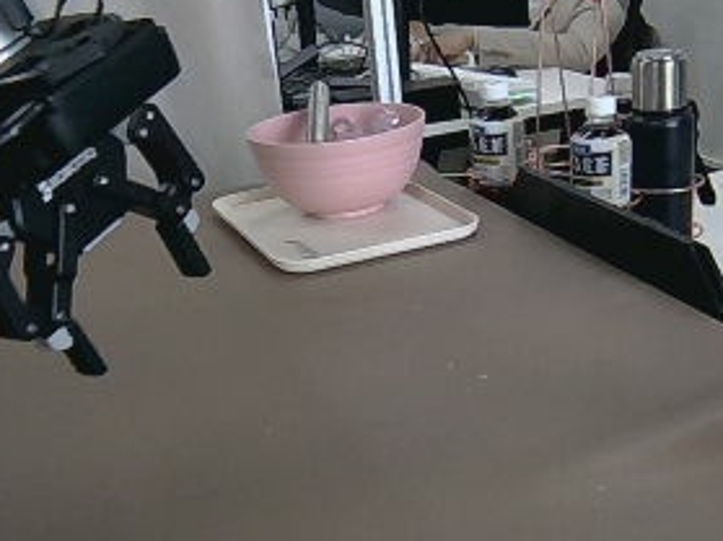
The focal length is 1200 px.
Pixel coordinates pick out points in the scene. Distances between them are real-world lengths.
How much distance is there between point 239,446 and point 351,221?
0.506 meters

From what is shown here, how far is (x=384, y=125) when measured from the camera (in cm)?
138.5

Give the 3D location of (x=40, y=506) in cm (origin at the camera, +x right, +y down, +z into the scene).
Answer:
(-20.8, 15.3, 76.9)

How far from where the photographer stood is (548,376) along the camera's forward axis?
875 millimetres

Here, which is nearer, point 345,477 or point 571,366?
point 345,477

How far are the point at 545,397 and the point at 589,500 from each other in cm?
15.0

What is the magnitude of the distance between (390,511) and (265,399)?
0.204 meters

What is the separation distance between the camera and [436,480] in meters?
0.745

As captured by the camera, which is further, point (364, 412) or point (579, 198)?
point (579, 198)

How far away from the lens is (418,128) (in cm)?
130.1

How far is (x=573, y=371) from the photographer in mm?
881

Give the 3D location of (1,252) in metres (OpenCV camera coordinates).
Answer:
(-0.168, -0.008, 0.567)

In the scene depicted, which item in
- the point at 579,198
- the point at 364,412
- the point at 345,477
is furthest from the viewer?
the point at 579,198

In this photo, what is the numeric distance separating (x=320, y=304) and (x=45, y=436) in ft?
0.966

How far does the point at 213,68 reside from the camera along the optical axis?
6.633ft

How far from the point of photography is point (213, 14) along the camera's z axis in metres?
2.002

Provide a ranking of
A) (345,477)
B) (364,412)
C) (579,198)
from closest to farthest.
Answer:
(345,477) → (364,412) → (579,198)

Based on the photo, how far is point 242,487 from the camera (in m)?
0.762

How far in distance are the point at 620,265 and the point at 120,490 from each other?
514 mm

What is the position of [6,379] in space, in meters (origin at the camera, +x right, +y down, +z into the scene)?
(-0.291, 0.090, 0.985)

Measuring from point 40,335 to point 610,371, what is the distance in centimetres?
45.1

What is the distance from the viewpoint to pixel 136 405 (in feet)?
2.973
